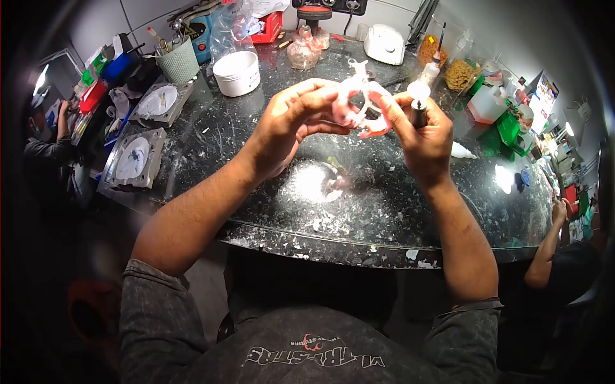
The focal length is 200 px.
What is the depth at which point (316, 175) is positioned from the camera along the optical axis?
0.293m

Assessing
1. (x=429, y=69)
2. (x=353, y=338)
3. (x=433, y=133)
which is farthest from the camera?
(x=429, y=69)

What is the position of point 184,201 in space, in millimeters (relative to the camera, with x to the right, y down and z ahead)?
(-152, 17, 198)

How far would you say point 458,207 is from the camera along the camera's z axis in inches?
7.89

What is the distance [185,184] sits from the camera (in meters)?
0.274

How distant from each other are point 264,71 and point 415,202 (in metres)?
0.410

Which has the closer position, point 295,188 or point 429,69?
point 295,188

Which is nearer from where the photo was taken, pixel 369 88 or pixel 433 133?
pixel 433 133

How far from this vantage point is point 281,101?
0.642 ft

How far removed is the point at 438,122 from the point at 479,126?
1.307 ft

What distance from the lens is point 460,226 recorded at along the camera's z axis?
0.200m

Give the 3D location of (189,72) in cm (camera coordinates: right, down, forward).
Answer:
(-30.0, -28.0, 35.0)

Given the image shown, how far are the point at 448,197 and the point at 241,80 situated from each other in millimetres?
389

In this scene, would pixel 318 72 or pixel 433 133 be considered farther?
pixel 318 72

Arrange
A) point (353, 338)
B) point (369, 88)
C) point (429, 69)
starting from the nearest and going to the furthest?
1. point (369, 88)
2. point (353, 338)
3. point (429, 69)

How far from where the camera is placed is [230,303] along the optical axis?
417 mm

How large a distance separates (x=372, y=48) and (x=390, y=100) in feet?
1.111

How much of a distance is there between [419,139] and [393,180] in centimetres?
11.5

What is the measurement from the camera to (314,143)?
0.315m

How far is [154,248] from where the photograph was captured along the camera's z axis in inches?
6.94

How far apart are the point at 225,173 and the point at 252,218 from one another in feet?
0.282

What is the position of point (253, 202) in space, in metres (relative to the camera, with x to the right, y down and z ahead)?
(-0.085, 0.022, 0.272)

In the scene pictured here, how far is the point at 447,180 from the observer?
20.3cm
